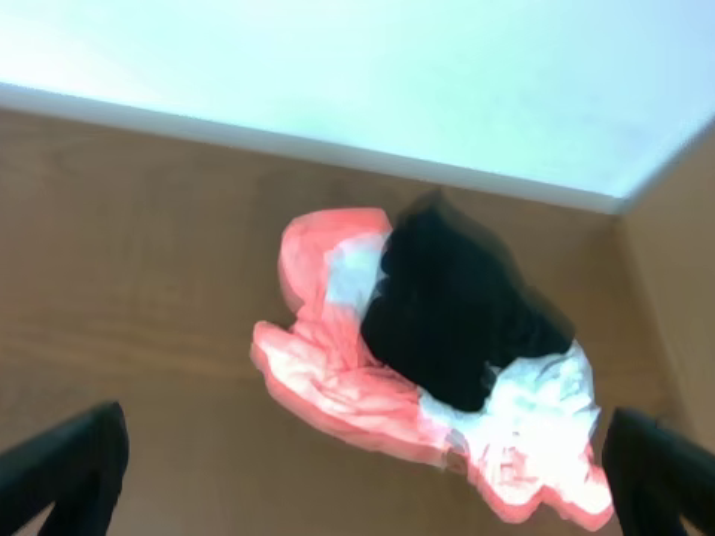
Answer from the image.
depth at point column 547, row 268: 66.3 centimetres
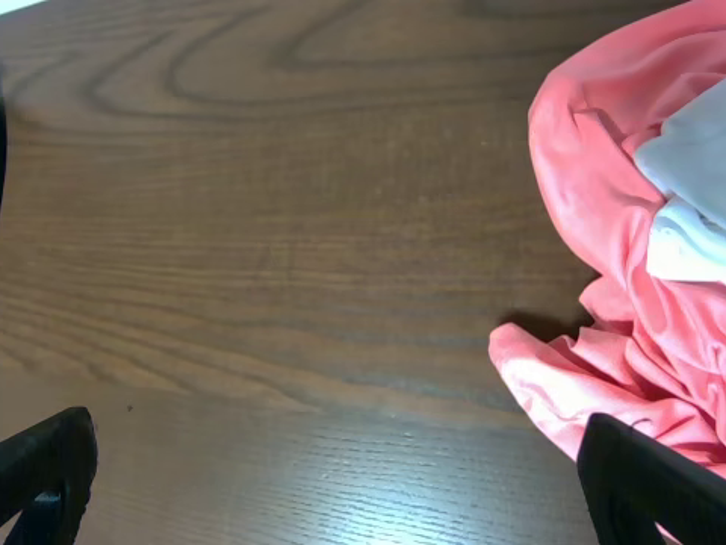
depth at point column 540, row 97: 27.0 centimetres
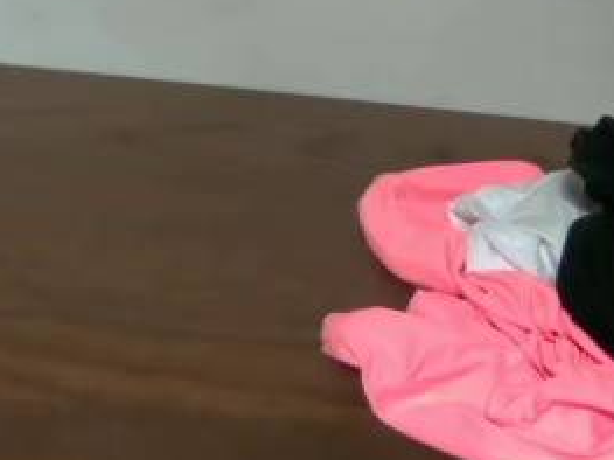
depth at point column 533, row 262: 37.4 centimetres
